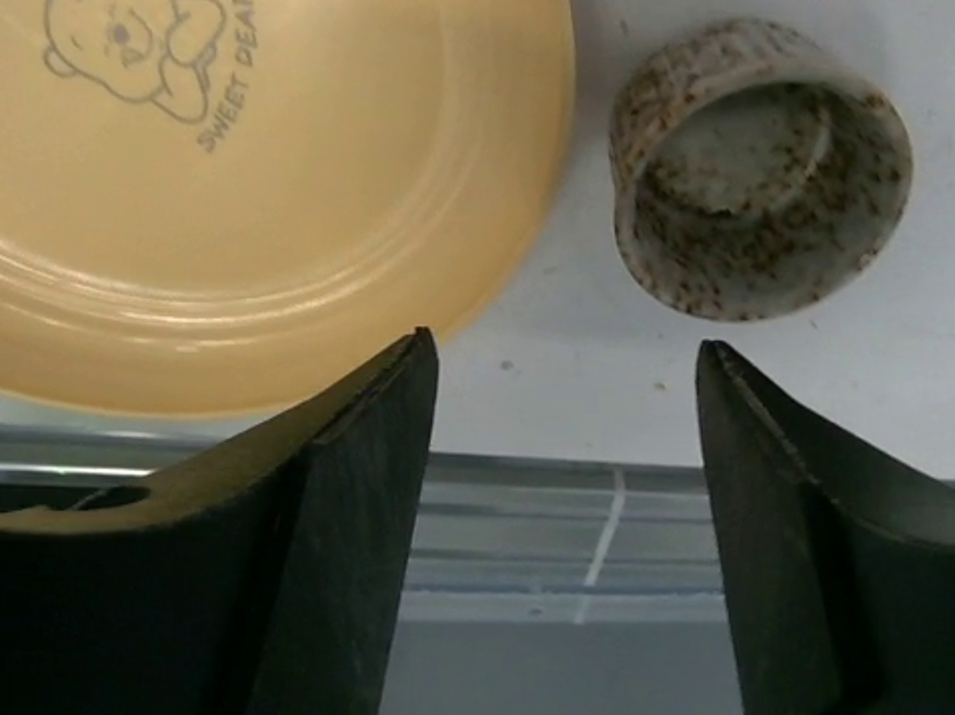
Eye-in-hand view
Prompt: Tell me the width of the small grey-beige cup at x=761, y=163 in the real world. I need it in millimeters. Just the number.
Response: 76

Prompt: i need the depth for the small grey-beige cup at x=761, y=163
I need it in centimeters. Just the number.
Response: 21.8

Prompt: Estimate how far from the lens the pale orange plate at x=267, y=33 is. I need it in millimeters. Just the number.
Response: 181

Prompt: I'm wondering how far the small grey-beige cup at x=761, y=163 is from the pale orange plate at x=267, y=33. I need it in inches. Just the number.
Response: 5.1

